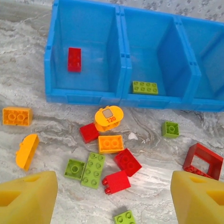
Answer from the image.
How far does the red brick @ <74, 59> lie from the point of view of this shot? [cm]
44.7 cm.
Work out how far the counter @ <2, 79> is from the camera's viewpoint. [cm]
41.1 cm.
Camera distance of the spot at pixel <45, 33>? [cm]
50.7 cm.
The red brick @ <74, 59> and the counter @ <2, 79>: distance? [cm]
17.1 cm.
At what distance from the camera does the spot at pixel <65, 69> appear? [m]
0.451 m.
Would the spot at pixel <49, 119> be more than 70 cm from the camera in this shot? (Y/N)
N.
